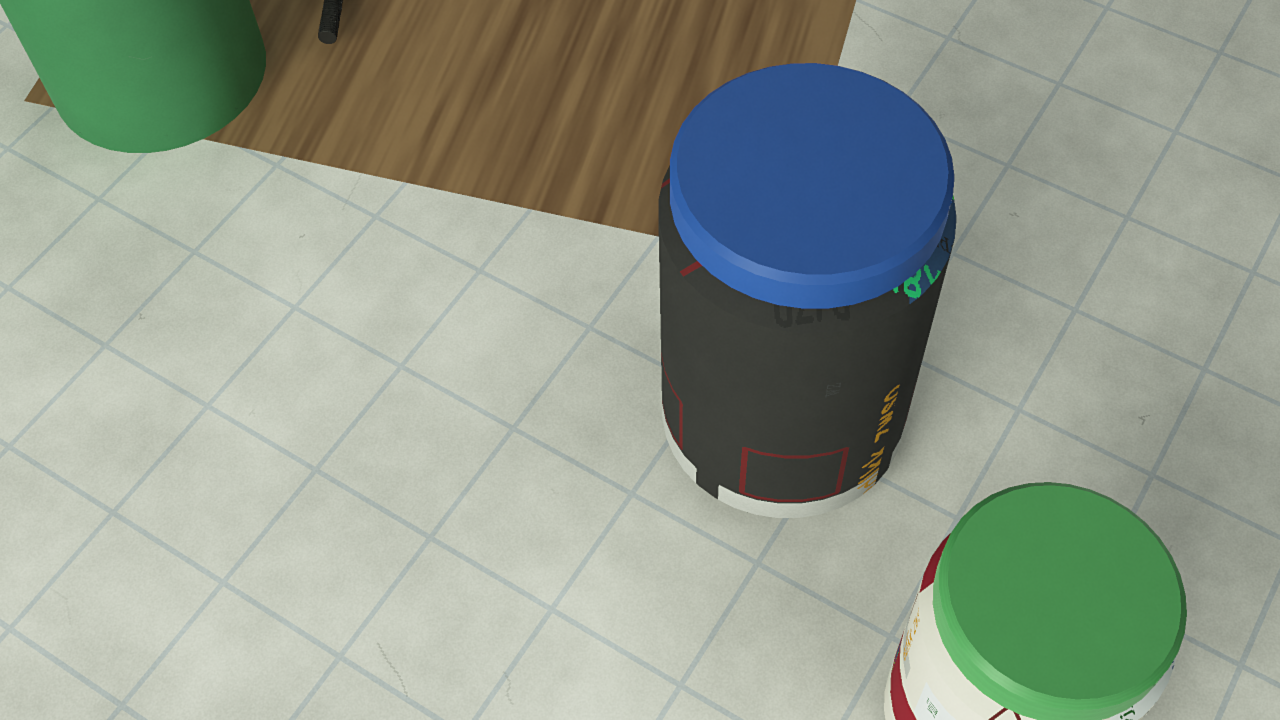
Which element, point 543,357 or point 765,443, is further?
point 543,357

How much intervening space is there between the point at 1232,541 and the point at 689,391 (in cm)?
19.4

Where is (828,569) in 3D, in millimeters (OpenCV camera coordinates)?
(63, 70, 493)

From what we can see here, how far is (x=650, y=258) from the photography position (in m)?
0.56

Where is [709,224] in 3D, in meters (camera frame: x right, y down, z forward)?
(0.019, -0.036, 0.395)

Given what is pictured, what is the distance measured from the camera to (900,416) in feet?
1.55

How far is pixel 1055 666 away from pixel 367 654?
22.5cm

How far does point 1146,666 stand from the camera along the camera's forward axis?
36.5cm

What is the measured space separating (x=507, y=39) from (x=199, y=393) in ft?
0.66

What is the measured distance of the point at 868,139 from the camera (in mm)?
409

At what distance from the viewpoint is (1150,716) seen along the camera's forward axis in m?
0.47

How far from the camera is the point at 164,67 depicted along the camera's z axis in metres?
0.56

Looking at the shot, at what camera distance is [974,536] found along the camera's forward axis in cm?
38.5

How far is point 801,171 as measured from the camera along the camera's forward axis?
0.40 m

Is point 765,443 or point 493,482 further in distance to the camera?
point 493,482

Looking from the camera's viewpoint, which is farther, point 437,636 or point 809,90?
point 437,636

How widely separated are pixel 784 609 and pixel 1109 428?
13.5 centimetres
